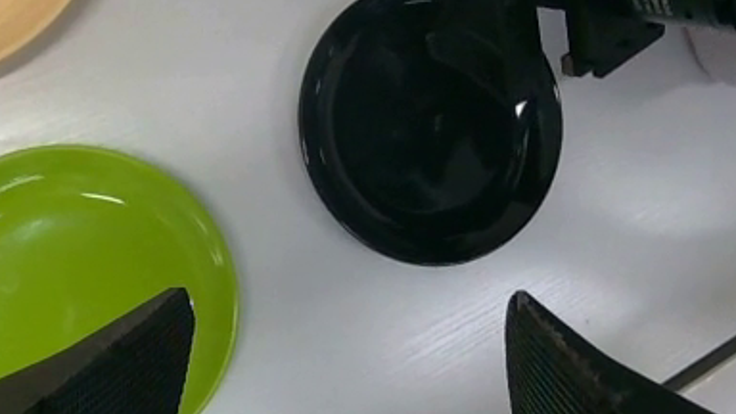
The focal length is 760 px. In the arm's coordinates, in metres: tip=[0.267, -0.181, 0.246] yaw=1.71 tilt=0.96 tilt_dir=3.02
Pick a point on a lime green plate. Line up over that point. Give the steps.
Lime green plate: at (48, 240)
Spot straight below the gripper: (199, 265)
Error right in the image ≈ -0.068 m
Error up in the image ≈ 0.012 m
Image right, in the arm's axes = (cos(yaw), sin(yaw)) = (cos(1.71), sin(1.71)) = (-0.139, 0.990)
Image up, in the arm's axes = (-sin(yaw), cos(yaw)) = (-0.990, -0.139)
Move = error right · image right + error up · image up = -0.068 · (-0.139, 0.990) + 0.012 · (-0.990, -0.139) = (-0.002, -0.069) m
Goal = tip + move = (0.267, -0.181) + (-0.002, -0.069) = (0.265, -0.250) m
Length of the move = √((-0.002)² + (-0.069)²) = 0.069 m
Lined up before the move (within 0.02 m)? 0.069 ≥ 0.02, so no
